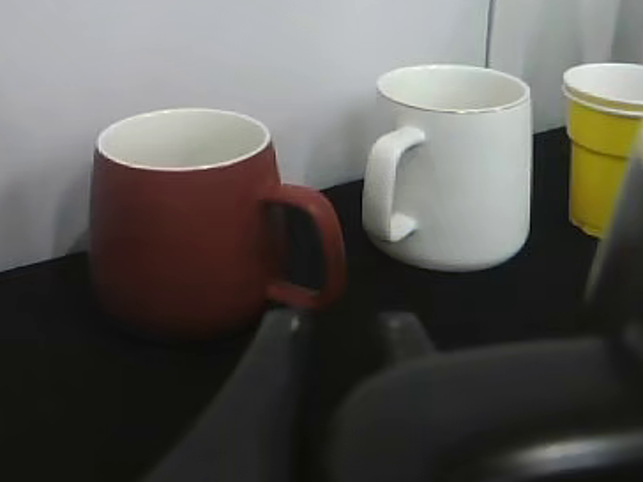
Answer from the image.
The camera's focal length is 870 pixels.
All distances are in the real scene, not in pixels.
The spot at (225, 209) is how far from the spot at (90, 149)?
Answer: 119 millimetres
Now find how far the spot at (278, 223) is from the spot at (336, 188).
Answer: 159 millimetres
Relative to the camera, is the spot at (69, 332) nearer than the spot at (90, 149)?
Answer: Yes
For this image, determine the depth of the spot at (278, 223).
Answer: 386 millimetres
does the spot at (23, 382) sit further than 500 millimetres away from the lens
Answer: No
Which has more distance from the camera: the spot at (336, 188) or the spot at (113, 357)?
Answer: The spot at (336, 188)
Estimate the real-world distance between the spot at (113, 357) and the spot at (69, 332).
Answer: 30 millimetres
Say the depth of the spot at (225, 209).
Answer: 359 millimetres
